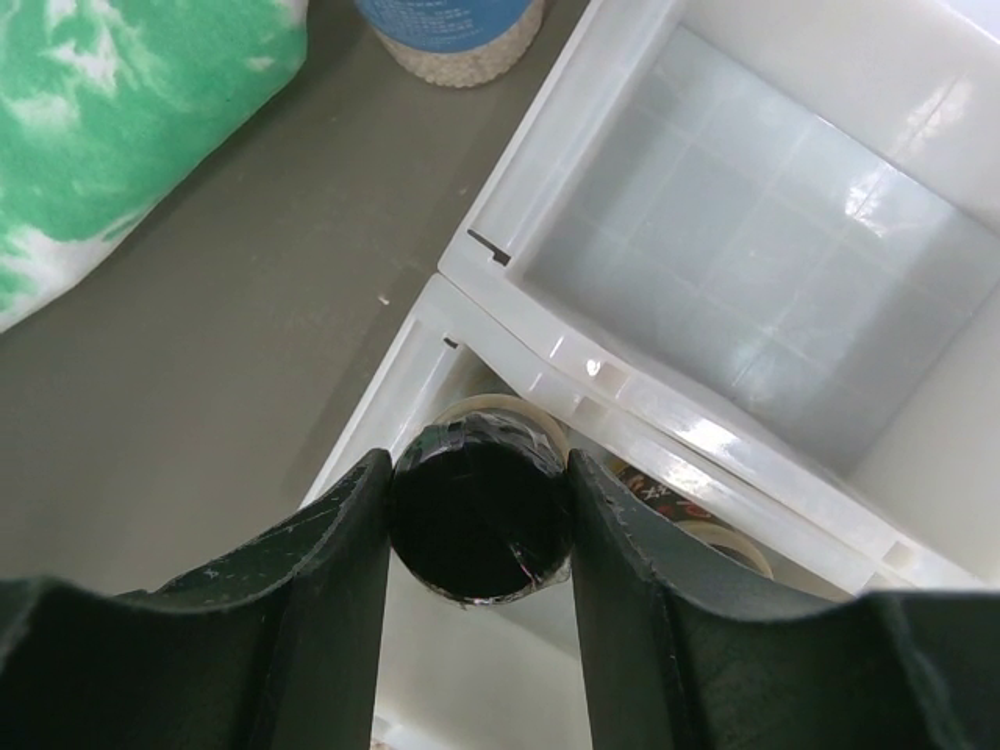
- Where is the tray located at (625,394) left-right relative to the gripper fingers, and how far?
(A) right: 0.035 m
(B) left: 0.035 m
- (A)
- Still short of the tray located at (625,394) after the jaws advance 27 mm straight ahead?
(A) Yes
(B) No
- (B)
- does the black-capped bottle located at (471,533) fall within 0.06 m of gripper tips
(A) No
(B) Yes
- (B)
